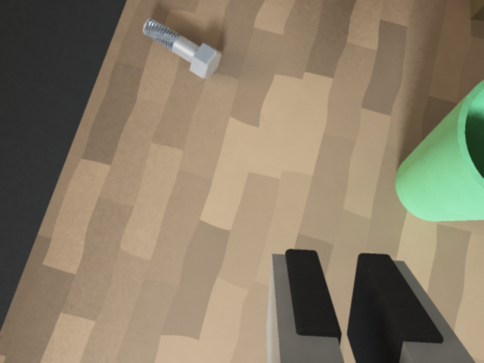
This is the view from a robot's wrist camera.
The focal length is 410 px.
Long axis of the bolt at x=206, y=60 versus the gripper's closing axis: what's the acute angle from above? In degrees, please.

30

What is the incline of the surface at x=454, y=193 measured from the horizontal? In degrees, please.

84

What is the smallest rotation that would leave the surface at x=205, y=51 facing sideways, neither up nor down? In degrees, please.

90

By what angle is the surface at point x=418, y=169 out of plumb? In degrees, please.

6

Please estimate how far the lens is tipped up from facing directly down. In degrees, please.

13

